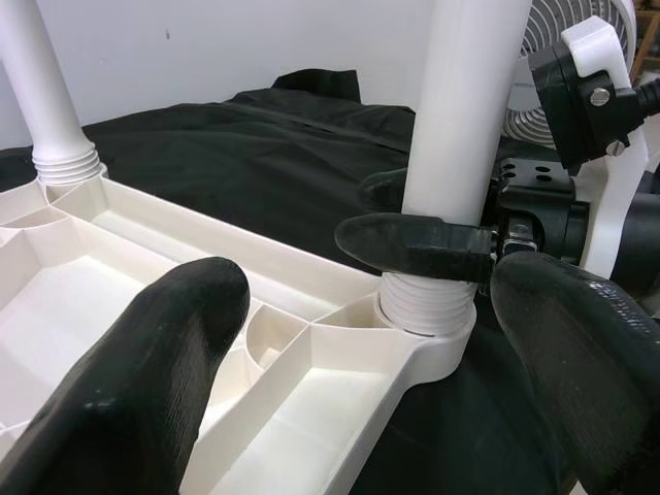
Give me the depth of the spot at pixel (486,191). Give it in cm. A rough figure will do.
16 cm
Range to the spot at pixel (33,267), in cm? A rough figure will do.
29 cm
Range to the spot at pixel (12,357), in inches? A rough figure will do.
9 in
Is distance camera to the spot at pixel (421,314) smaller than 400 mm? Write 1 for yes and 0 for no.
1
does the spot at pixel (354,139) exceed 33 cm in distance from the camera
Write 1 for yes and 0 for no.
1
